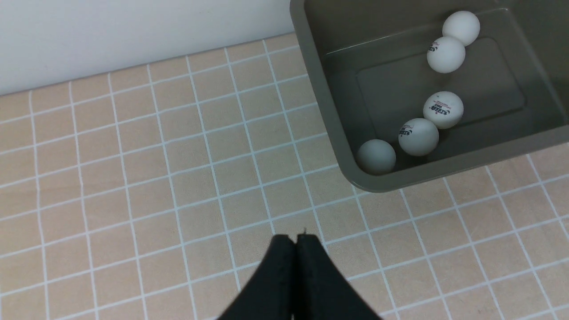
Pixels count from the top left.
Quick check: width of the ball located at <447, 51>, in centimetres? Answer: 3.9 cm
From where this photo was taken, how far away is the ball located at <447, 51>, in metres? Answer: 0.438 m
